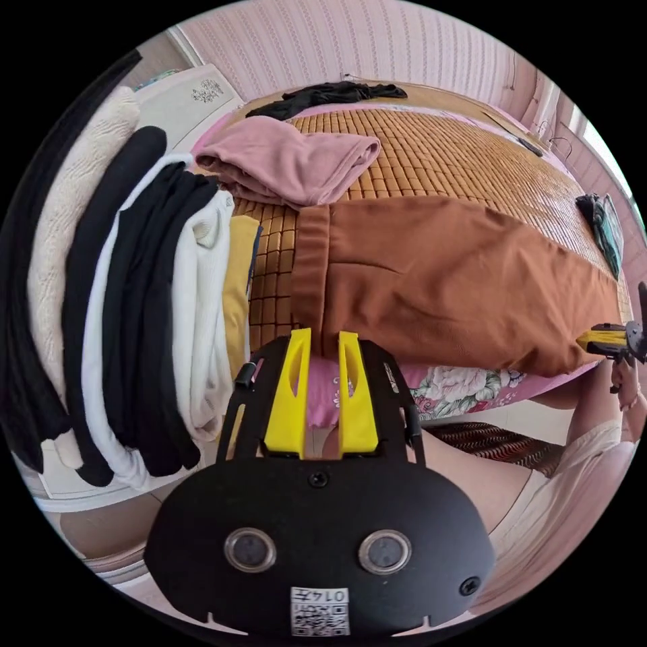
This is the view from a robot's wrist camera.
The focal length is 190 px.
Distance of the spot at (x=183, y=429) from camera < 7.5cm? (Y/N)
N

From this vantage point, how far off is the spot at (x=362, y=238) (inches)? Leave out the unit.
8.2

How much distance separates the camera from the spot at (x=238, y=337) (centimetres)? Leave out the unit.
22.5

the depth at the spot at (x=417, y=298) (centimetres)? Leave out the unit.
19.3

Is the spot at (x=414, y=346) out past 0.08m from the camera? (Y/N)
Y

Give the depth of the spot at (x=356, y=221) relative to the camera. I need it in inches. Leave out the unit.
8.4

